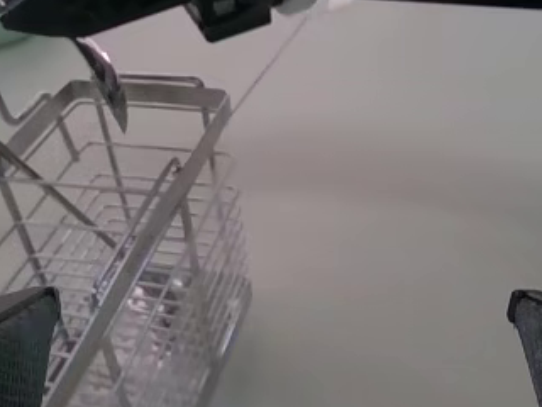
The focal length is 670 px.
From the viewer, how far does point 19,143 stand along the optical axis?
0.27 metres

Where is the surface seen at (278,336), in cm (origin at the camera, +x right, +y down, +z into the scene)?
(0.4, 7.3, 36.2)

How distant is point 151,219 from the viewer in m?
0.22

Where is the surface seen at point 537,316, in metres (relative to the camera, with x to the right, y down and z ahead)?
(0.038, 0.016, 0.098)

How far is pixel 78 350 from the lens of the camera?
7.46 inches

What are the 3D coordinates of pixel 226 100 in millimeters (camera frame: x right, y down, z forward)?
(-18, -40, 268)

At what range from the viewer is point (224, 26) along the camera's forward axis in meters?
0.26

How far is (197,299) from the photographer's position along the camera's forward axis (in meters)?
0.31

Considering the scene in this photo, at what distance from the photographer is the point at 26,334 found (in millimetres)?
84

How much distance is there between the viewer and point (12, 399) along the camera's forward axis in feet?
0.26

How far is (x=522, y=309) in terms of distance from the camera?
0.10 m

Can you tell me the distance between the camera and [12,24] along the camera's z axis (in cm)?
23.7
